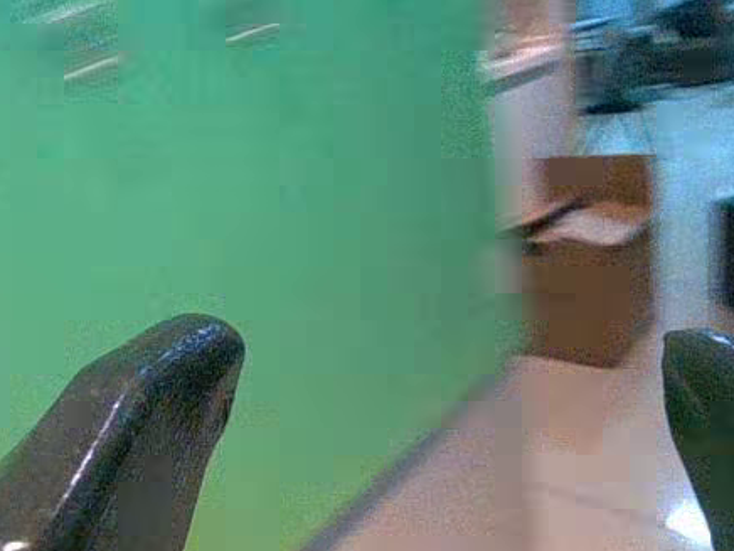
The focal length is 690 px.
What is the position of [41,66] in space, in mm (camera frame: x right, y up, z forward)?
(-126, 81, 271)

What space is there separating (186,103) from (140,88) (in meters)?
0.023

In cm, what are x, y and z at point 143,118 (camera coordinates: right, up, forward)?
(-9.7, 6.8, 30.3)

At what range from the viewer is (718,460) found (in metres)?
0.084

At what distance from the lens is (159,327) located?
89 mm

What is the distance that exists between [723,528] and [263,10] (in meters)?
0.325

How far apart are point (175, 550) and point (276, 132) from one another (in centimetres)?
29.6

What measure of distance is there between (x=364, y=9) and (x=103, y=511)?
0.383 metres

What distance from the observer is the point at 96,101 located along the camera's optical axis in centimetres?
28.7

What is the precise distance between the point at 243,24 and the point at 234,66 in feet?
0.070

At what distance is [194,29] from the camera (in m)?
0.319

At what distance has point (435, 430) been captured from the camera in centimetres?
49.7

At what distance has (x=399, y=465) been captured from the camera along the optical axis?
46.9 cm

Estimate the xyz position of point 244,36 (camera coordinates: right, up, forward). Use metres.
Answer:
(-0.060, 0.117, 0.340)

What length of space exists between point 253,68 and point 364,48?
87 millimetres

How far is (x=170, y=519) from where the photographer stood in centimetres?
8.0

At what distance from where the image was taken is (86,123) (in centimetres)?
28.5

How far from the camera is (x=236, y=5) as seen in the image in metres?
0.335
